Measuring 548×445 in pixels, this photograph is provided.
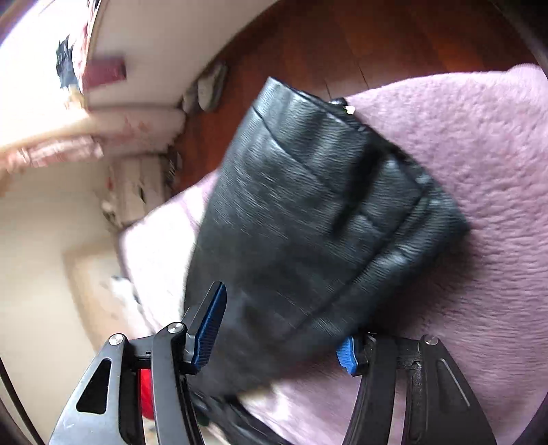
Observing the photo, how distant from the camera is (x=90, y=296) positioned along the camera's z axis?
802 mm

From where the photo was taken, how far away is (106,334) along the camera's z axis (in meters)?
0.815

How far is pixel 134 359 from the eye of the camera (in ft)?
0.177
